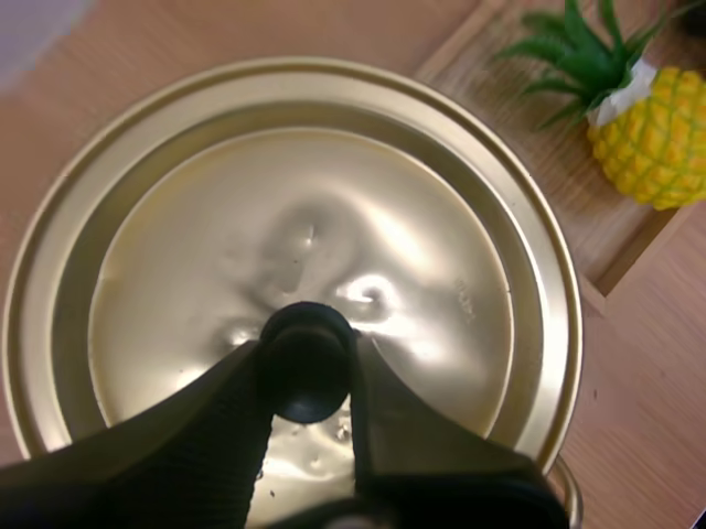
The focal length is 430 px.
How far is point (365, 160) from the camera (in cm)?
15.6
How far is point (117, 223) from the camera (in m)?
0.15
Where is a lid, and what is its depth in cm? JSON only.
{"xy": [263, 186], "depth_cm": 15.4}
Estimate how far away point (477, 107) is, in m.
0.23
